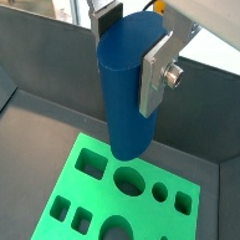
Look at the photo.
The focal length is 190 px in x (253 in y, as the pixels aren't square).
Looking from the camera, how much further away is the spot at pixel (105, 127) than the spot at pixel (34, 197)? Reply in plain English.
Close to 0.08 m.
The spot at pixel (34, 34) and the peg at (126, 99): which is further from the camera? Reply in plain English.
The spot at pixel (34, 34), it's more distant.
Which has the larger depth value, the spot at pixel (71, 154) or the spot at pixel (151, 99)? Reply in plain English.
Probably the spot at pixel (71, 154).
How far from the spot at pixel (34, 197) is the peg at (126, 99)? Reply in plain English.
approx 0.31 m
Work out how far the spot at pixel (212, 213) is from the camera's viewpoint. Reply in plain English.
Somewhere near 0.36 m.
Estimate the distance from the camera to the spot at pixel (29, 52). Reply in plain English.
Around 0.42 m.
